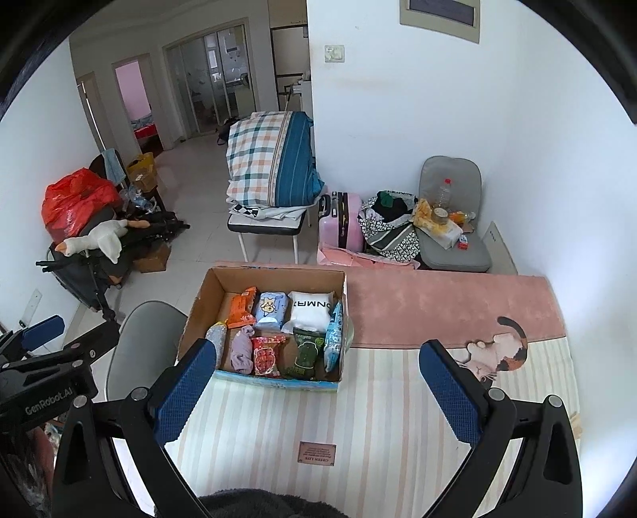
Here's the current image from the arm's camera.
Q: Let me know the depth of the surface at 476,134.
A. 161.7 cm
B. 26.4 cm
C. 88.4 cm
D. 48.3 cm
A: C
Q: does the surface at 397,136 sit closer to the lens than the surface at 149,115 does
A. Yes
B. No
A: A
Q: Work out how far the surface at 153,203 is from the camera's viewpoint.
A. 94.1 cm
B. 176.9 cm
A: B
